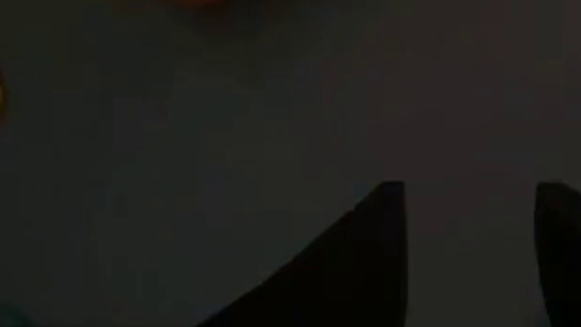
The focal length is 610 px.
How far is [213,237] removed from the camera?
0.226 m

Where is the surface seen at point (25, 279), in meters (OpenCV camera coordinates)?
(-0.092, 0.040, 0.247)

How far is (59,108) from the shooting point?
0.242 metres

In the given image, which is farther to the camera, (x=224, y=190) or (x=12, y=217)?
(x=12, y=217)

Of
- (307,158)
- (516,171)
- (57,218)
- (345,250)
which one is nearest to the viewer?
(345,250)

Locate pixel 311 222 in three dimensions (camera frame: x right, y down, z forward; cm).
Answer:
(0.8, 2.0, 21.5)

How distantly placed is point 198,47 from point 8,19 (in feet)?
0.246

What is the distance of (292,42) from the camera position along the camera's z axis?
21.5 cm

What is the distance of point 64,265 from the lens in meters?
0.242

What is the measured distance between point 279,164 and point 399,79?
51 mm

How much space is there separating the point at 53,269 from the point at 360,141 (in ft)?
0.393

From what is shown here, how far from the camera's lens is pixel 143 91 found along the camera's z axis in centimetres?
23.2

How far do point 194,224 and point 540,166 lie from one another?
0.399 feet

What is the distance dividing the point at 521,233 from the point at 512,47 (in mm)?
63

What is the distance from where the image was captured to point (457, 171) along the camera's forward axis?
0.200 meters

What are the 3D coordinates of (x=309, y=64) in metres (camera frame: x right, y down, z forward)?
(0.007, -0.035, 0.214)

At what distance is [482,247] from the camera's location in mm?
198

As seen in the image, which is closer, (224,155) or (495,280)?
(495,280)

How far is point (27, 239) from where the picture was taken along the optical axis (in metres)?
0.246

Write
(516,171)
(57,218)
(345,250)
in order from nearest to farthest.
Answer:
(345,250)
(516,171)
(57,218)

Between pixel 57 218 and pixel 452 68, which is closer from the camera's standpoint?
pixel 452 68

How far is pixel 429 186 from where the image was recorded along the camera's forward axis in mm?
203

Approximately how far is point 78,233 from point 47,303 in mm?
27
